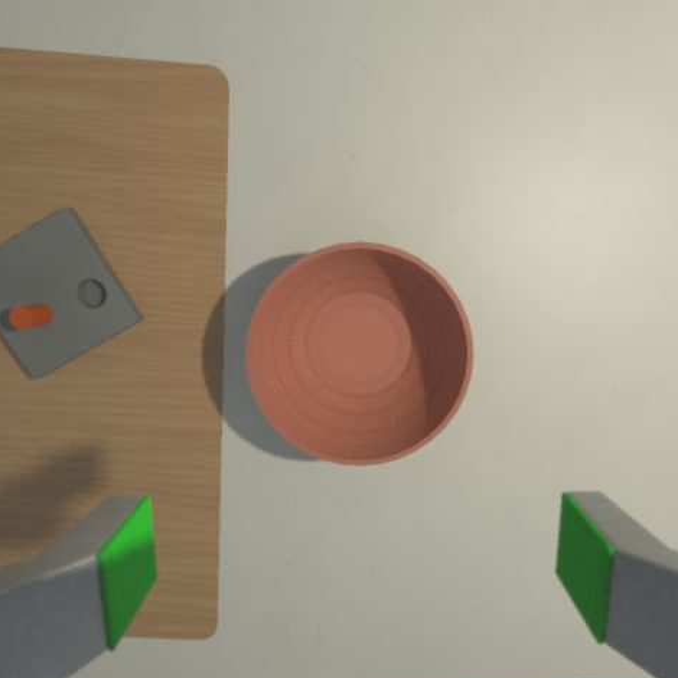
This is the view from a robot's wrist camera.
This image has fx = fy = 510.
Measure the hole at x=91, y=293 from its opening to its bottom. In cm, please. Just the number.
0.7
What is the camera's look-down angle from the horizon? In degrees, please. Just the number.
81
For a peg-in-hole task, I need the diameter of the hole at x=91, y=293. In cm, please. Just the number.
1.6
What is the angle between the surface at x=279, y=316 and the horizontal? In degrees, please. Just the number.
61
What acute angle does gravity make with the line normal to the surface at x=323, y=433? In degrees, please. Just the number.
67
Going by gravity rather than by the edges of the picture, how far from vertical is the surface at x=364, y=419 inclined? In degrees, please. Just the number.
39
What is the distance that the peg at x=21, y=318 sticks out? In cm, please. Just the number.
1.8
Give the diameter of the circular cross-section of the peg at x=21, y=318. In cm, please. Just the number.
1.2
